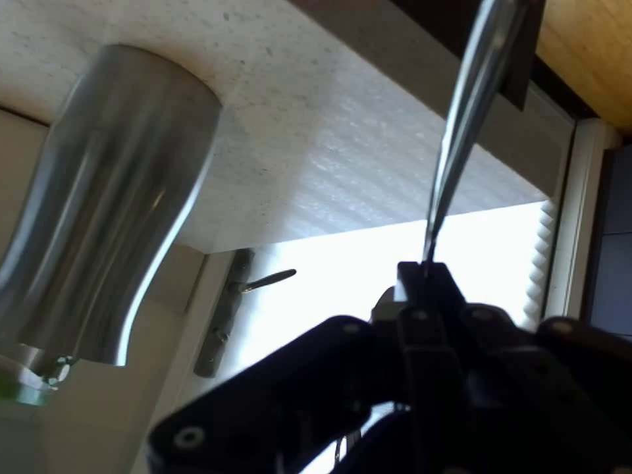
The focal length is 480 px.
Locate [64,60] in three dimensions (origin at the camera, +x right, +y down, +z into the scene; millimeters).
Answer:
(-162, -113, 317)

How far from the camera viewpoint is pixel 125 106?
0.26 meters

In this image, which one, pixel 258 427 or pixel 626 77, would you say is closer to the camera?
pixel 258 427

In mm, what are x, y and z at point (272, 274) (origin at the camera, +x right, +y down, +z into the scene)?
(-85, 74, 956)

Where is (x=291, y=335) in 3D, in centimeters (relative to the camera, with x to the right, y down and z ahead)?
(-5.0, 20.0, 97.9)

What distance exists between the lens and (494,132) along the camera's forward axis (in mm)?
256

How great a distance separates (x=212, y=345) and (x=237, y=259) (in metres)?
0.16

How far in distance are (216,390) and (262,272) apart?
2.822 ft

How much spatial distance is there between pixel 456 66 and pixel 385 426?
0.663ft

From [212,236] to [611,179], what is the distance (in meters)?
1.50

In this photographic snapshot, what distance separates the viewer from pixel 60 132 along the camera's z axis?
0.26m

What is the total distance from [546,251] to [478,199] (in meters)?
1.38

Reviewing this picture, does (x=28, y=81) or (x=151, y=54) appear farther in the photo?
(x=28, y=81)

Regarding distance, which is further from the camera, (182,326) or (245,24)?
(182,326)

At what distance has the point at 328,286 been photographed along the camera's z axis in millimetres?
1037

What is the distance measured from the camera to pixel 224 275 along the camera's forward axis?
875 millimetres

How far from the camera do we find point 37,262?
239 mm

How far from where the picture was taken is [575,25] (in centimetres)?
135.8

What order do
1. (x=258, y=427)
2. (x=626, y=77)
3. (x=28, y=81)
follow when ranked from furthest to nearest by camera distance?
(x=626, y=77) → (x=28, y=81) → (x=258, y=427)

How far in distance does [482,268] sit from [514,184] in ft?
4.06

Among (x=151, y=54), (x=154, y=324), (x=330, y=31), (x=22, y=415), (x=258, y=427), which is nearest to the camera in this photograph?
(x=258, y=427)

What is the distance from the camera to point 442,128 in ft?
0.81

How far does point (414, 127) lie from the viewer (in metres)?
0.26
